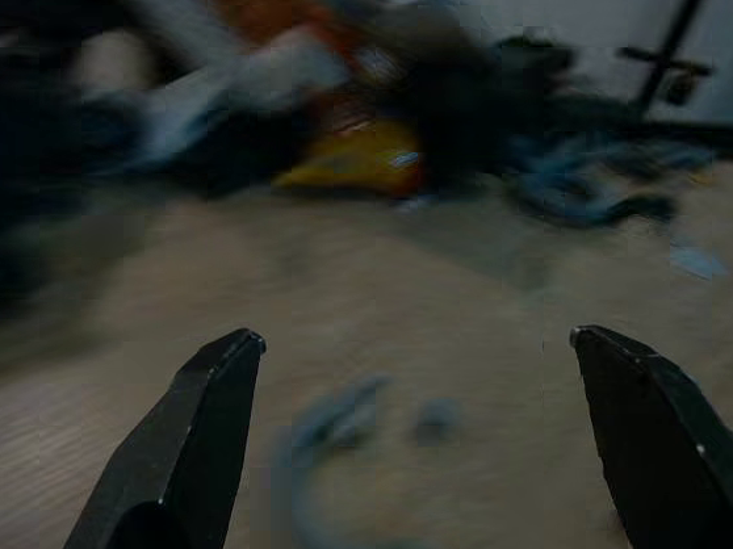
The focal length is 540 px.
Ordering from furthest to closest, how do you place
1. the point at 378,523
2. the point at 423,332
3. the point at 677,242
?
the point at 677,242 > the point at 423,332 > the point at 378,523

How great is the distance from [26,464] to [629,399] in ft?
0.745

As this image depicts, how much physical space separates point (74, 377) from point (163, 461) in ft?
0.715

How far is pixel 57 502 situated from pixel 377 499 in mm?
122

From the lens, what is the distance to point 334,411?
25.3 cm

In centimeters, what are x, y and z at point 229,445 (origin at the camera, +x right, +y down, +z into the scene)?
(-2.2, 2.8, 8.8)

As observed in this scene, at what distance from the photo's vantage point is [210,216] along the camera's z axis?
0.393 metres

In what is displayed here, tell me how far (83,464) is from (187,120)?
0.259 metres

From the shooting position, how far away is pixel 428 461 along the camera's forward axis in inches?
9.32

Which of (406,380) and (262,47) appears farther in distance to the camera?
(262,47)

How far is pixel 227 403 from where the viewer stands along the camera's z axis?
0.088 metres

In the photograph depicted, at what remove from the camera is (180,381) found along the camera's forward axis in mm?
82

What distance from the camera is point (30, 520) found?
19.6 centimetres

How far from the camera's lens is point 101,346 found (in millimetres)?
272

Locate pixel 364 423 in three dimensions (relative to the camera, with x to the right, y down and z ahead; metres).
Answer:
(-0.001, 0.069, 0.249)

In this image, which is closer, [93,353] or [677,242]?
[93,353]

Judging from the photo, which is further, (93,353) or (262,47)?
(262,47)

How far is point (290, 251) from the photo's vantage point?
36.9 centimetres

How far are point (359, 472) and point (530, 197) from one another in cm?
34.4

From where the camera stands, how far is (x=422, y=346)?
0.995 ft

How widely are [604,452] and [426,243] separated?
317mm

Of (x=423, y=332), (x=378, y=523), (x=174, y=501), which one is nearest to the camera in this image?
(x=174, y=501)

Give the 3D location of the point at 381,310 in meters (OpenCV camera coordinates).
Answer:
(0.009, 0.022, 0.328)
